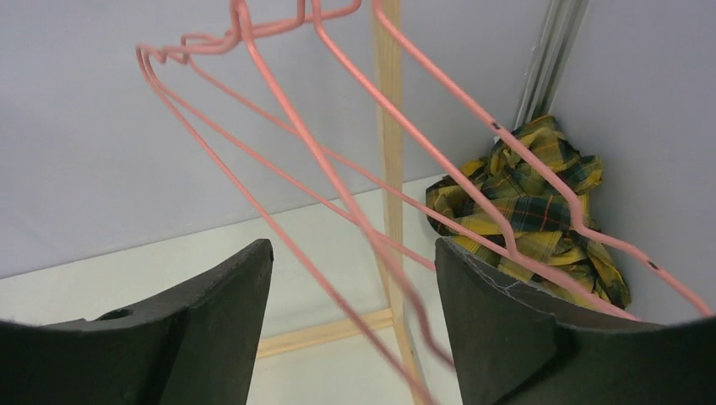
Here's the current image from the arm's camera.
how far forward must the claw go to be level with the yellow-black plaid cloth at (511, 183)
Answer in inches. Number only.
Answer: 10.4
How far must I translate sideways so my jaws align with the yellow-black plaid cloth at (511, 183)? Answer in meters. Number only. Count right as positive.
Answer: 0.220
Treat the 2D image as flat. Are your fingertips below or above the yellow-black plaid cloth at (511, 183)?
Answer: below
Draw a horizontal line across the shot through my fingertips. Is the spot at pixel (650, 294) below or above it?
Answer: below
